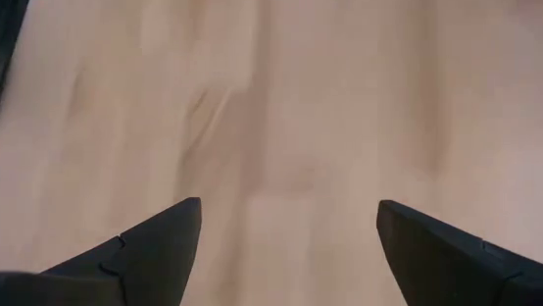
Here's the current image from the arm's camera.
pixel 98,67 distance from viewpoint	248 millimetres.
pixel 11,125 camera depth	236 millimetres.
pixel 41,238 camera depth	215 millimetres.
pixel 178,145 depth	230 millimetres.
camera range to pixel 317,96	239 millimetres.
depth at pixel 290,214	217 millimetres.
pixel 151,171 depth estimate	226 millimetres.
